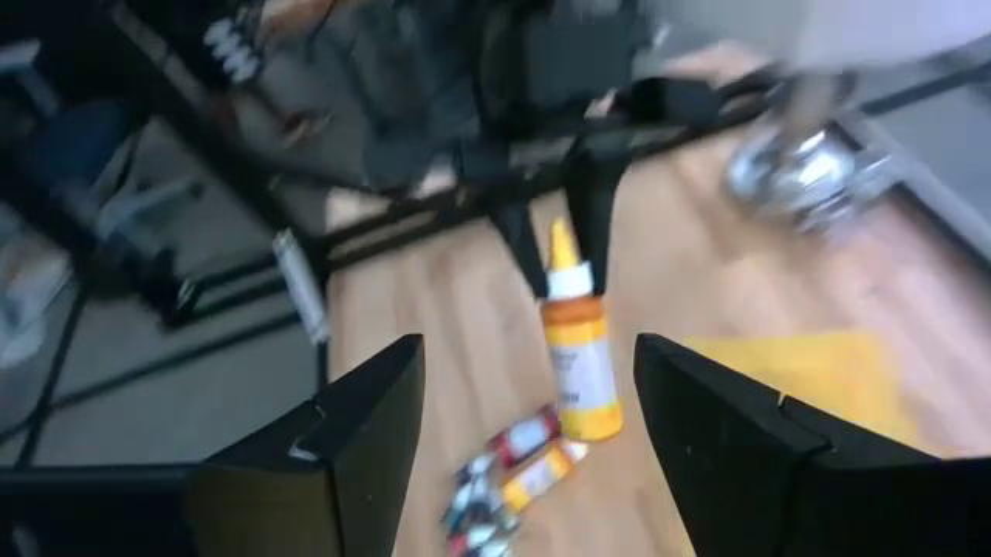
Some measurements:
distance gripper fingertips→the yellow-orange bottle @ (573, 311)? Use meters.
0.151 m

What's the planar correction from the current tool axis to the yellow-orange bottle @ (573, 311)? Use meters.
right: 0.031 m, then down: 0.053 m

